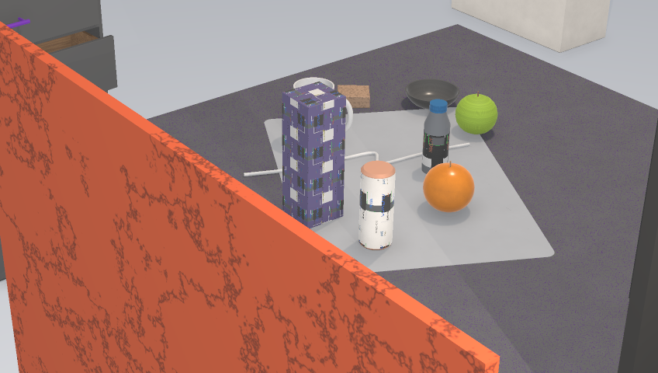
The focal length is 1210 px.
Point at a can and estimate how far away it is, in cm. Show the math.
Pixel: (376, 205)
Edge pixels: (375, 249), (378, 161)
Span in the image = √((378 − 375)² + (249 − 161)²) = 88 px
Real span ≈ 14.0 cm
Distance = focal length × real span ÷ span in the image = 1210 × 14.0 ÷ 88 = 192.5 cm
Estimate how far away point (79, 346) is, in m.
2.032
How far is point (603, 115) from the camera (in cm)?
231.7
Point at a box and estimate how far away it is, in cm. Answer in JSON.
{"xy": [356, 95], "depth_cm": 232.4}
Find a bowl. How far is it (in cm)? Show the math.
Pixel: (431, 92)
Edge pixels: (406, 94), (458, 94)
Span in the image = 458 − 406 = 52 px
Real span ≈ 10.1 cm
Distance = focal length × real span ÷ span in the image = 1210 × 10.1 ÷ 52 = 235.0 cm
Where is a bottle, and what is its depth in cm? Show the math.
Pixel: (435, 136)
Edge pixels: (424, 136), (449, 137)
Span in the image = √((449 − 424)² + (137 − 136)²) = 25 px
Real span ≈ 4.2 cm
Distance = focal length × real span ÷ span in the image = 1210 × 4.2 ÷ 25 = 203.3 cm
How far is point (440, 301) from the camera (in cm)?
176.0
